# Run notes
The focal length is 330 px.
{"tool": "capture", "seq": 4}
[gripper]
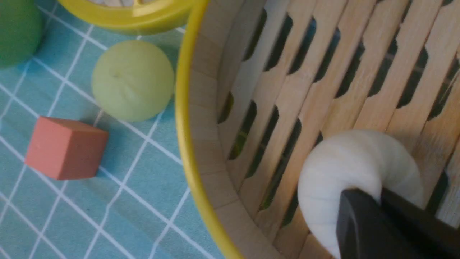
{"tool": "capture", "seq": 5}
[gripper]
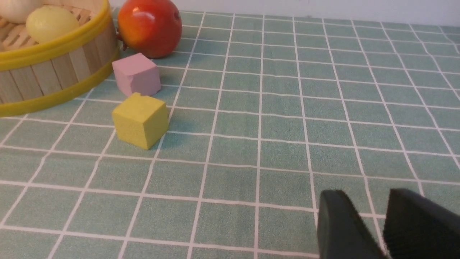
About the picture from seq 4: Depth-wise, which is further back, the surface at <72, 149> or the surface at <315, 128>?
surface at <72, 149>
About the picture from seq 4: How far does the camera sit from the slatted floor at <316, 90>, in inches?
7.1
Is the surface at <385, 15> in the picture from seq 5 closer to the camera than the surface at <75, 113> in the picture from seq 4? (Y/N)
N
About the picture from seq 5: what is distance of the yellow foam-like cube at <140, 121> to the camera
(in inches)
11.3
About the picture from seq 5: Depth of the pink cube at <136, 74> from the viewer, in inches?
13.5
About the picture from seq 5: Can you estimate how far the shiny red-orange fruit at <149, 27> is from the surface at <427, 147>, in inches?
12.9
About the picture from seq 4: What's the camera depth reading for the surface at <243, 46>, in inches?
7.7
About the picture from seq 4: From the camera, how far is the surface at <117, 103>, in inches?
8.6
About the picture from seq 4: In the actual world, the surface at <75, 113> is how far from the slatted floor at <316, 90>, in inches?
8.3
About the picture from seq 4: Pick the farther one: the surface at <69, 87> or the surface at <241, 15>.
surface at <69, 87>
